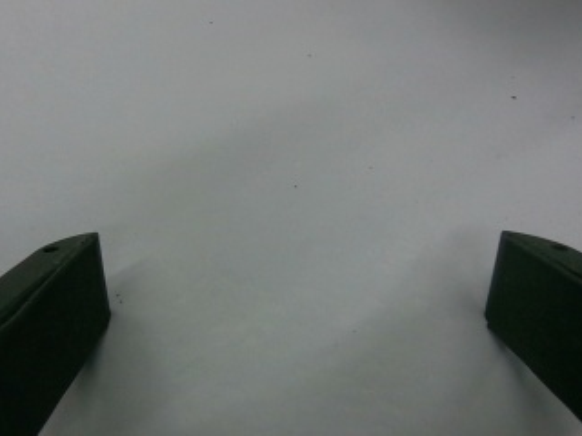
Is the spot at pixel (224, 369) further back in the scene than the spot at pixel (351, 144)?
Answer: No.
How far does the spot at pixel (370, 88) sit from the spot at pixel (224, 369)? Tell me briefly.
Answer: I get 0.101 m.
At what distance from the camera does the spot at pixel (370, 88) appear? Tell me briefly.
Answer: I'd say 0.136 m.
